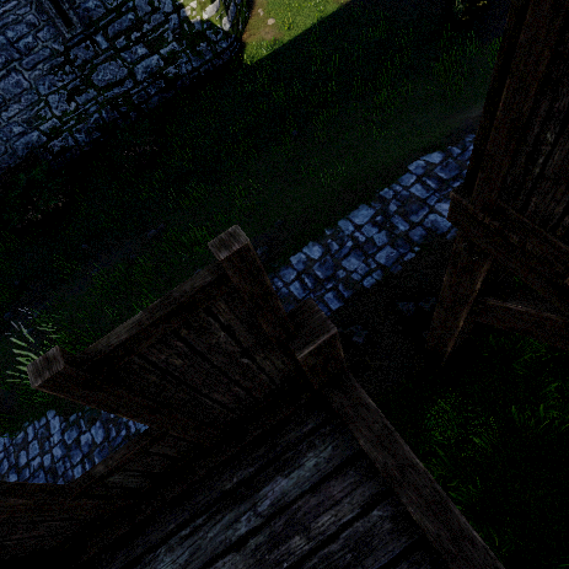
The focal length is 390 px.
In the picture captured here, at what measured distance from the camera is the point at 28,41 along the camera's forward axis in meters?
11.5

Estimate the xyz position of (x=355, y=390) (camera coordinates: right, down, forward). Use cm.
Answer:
(62, 94, 351)

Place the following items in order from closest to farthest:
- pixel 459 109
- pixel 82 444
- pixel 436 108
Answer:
pixel 82 444
pixel 459 109
pixel 436 108

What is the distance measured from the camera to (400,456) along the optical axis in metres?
3.20

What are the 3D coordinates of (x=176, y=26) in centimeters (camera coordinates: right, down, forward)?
(-379, -897, 1360)

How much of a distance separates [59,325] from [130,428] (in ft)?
13.9

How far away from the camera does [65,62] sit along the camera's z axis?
12420 millimetres

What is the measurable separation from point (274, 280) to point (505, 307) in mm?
4566

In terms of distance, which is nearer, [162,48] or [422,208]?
[422,208]

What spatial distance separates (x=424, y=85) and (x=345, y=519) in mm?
11878

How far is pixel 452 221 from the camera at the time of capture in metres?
3.22

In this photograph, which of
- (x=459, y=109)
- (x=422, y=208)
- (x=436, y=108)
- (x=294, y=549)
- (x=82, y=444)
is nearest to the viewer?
(x=294, y=549)

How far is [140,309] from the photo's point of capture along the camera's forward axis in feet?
29.2

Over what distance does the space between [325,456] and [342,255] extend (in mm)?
4384

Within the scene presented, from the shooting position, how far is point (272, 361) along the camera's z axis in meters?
2.94

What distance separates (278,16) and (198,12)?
12.8ft

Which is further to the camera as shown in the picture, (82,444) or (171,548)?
(82,444)

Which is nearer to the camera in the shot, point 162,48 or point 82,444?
point 82,444

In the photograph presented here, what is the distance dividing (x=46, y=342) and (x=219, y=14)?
12.7 m

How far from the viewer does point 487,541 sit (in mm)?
4401

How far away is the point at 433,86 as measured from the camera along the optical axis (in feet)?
37.2

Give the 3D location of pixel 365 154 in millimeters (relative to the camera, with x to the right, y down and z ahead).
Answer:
(1891, -3070, 9448)

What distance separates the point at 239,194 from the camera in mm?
11153
